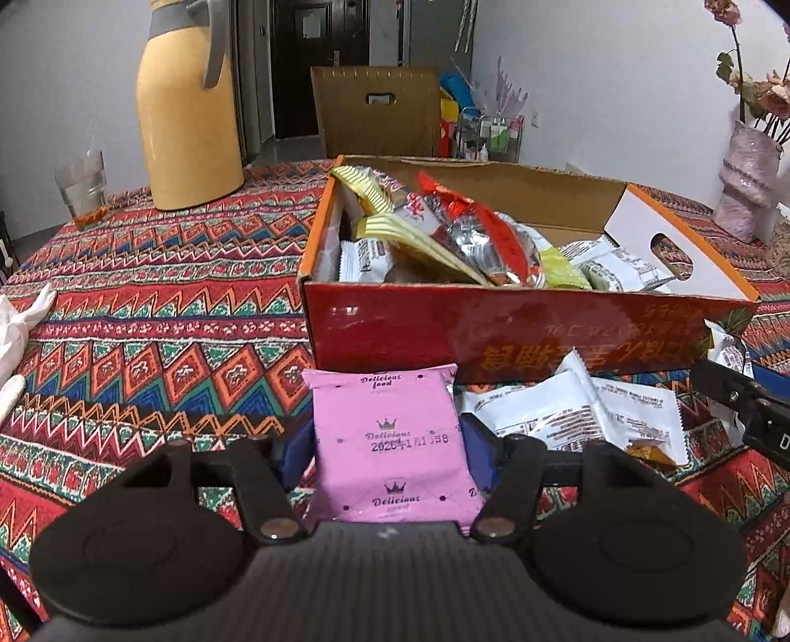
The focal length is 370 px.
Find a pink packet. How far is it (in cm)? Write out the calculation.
Pixel: (388, 431)
Opposite edges: (317, 449), (463, 446)
Span in the image = √((463 − 317)² + (449 − 446)²) = 146 px
Actual span ≈ 5.4 cm
Distance = focal length × actual span ÷ span in the image = 370 × 5.4 ÷ 146 = 13.7 cm
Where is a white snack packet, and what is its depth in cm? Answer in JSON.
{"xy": [366, 261], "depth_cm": 20.1}
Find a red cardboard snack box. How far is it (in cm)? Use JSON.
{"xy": [497, 333], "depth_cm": 17.5}
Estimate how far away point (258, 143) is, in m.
3.400
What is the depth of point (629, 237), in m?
0.333
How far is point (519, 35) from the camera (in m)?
1.481
